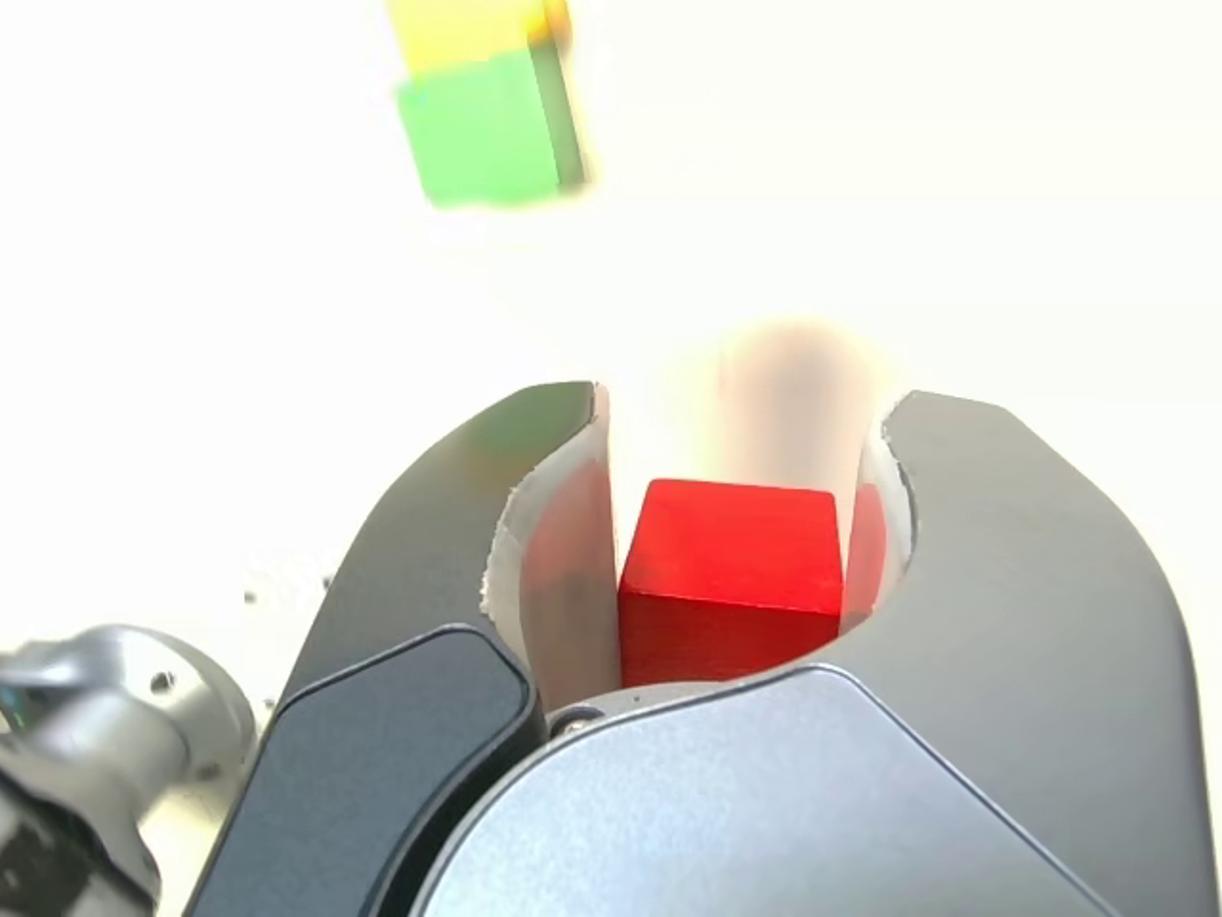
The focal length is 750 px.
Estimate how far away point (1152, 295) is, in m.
0.23
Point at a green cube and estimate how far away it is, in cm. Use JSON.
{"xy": [489, 123], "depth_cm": 20.4}
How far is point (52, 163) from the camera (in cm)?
26.2
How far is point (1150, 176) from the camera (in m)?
0.22
